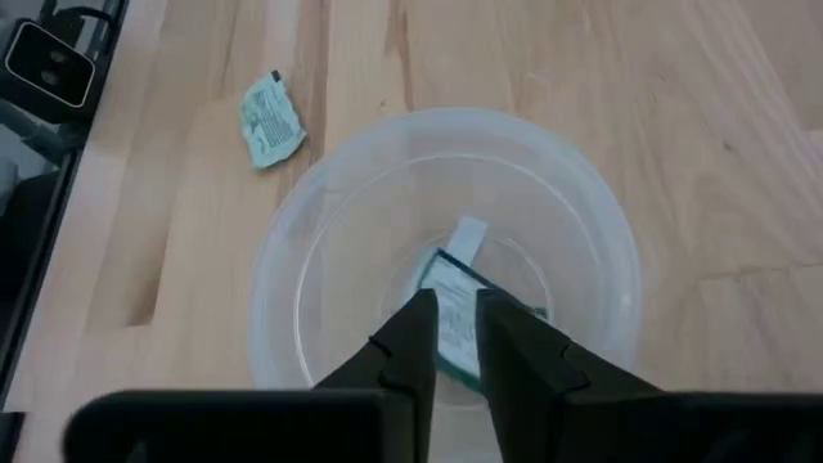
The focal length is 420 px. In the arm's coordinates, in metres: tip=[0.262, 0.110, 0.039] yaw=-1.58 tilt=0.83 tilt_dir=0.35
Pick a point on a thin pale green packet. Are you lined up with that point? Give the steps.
Thin pale green packet: at (273, 130)
Going straight down, the gripper lands at: (489, 334)
Gap right in the image ≈ -0.108 m
Gap up in the image ≈ 0.112 m
Image right, in the arm's axes = (cos(yaw), sin(yaw)) = (cos(-1.58), sin(-1.58)) = (-0.009, -1.000)
Image up, in the arm's axes = (-sin(yaw), cos(yaw)) = (1.000, -0.009)
Move = gap right × image right + gap up × image up = -0.108 × (-0.009, -1.000) + 0.112 × (1.000, -0.009) = (0.113, 0.107) m
Goal = tip + move = (0.262, 0.110) + (0.113, 0.107) = (0.375, 0.217) m
Length of the move = √(0.113² + 0.107²) = 0.156 m
Lined up (within 0.02 m)? 0.156 ≥ 0.02, so no
